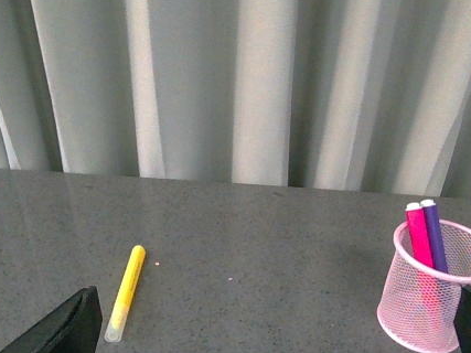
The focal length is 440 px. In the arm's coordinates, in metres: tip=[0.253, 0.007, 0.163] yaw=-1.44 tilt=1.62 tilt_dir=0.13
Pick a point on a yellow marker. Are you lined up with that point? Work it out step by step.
Yellow marker: pixel (116, 325)
Spot straight below the gripper: below the image
Offset right in the image: about -0.110 m
Offset up in the image: about 0.237 m
Image right, in the arm's axes = (cos(yaw), sin(yaw)) = (cos(-1.44), sin(-1.44)) = (0.130, -0.991)
Image up, in the arm's axes = (-sin(yaw), cos(yaw)) = (0.991, 0.130)
Move = offset right * image right + offset up * image up = -0.110 * (0.130, -0.991) + 0.237 * (0.991, 0.130) = (0.221, 0.140) m
New position = tip + move = (0.253, 0.007) + (0.221, 0.140) = (0.474, 0.147) m
Length of the move = sqrt(0.221^2 + 0.140^2) = 0.262 m
Lined up (within 0.02 m)? 0.262 >= 0.02, so no
